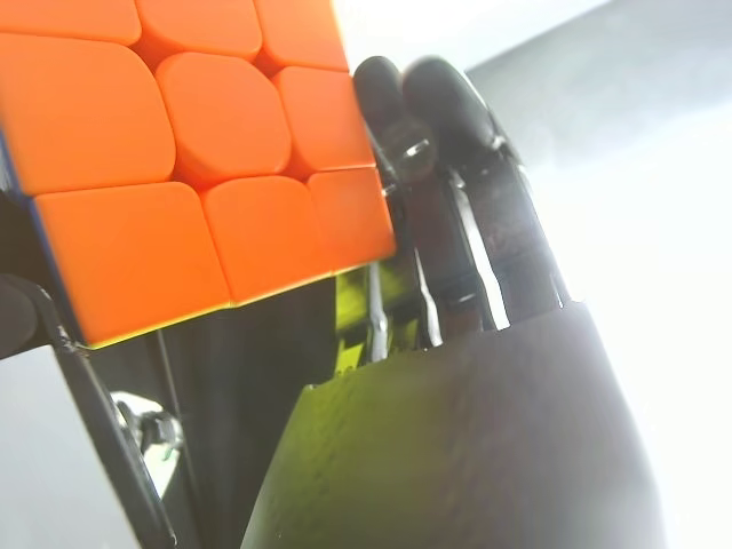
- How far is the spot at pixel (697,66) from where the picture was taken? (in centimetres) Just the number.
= 28.5
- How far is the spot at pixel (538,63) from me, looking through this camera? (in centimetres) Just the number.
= 35.2
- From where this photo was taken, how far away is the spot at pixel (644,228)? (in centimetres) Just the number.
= 33.5
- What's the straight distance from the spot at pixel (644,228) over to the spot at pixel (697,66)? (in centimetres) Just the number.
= 12.8
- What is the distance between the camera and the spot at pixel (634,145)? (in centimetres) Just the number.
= 32.5
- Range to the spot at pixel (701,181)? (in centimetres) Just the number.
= 30.1
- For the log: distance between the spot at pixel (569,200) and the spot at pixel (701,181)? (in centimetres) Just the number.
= 10.3
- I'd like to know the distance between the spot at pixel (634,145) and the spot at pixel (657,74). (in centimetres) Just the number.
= 5.6
